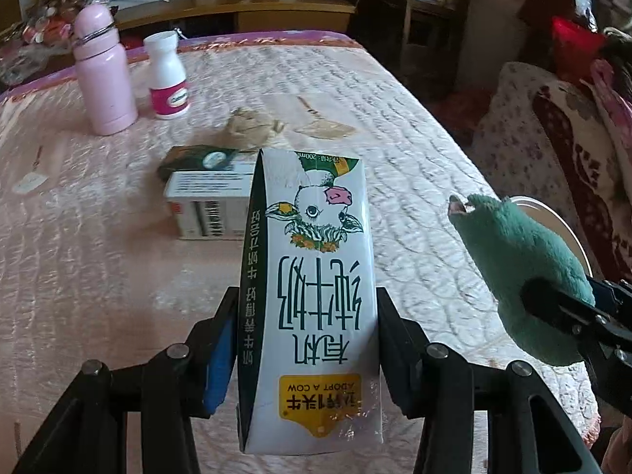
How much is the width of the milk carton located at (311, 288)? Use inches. 1.8
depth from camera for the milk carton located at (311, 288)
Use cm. 9.6
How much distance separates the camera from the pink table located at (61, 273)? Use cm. 19.5
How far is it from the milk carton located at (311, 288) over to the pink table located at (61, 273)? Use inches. 9.3
